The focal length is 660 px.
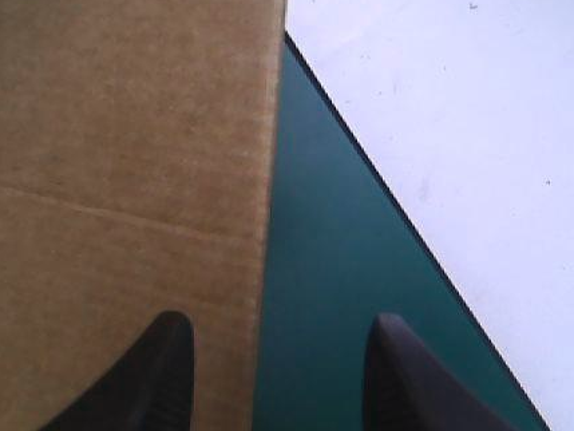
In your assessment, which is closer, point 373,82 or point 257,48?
point 257,48

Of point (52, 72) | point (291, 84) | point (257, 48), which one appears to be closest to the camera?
point (257, 48)

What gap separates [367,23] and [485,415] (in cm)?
21.1

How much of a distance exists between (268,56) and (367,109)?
0.425 ft

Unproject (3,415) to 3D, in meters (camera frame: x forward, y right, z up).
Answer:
(0.206, -0.087, -0.061)

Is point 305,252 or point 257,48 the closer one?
point 257,48

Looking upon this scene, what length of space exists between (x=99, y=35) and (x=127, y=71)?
0.014 metres

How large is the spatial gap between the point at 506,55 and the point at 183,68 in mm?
172

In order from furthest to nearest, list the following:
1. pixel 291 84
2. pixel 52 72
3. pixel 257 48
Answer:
pixel 291 84
pixel 52 72
pixel 257 48

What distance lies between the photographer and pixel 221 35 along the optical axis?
156 millimetres

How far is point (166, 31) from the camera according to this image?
16.3 cm

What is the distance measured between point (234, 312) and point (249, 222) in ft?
0.074

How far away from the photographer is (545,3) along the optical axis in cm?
28.1

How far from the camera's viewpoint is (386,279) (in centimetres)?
28.0

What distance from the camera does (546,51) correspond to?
284 mm

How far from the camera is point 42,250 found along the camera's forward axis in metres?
0.192

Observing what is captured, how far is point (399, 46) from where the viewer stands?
10.78 inches

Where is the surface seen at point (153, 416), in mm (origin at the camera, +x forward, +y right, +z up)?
(89, -18, -27)

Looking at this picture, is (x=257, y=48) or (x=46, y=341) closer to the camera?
(x=257, y=48)

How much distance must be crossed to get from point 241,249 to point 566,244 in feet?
0.625

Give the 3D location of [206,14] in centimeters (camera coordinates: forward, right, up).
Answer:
(15.7, -1.9, 4.9)

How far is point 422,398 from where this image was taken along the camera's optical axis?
0.091 meters

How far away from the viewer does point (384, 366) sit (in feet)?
0.345
